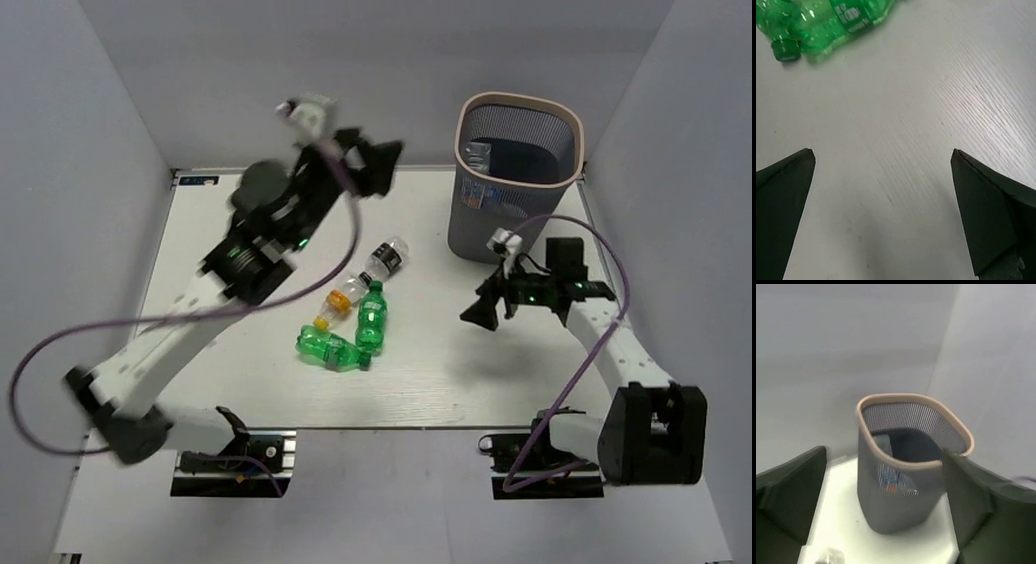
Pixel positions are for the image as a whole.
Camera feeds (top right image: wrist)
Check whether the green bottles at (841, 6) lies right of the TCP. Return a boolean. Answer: False
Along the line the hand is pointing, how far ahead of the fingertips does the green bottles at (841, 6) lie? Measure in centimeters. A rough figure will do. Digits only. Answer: 19
